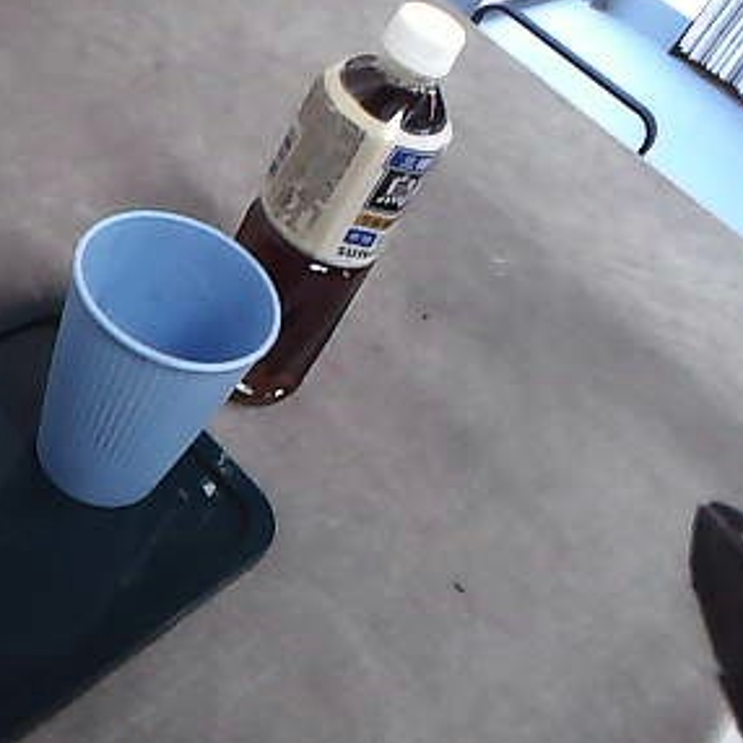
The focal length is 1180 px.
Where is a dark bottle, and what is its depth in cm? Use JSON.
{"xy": [344, 193], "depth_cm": 51.2}
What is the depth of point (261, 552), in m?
0.514
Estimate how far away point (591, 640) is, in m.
0.566
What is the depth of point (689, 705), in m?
0.561
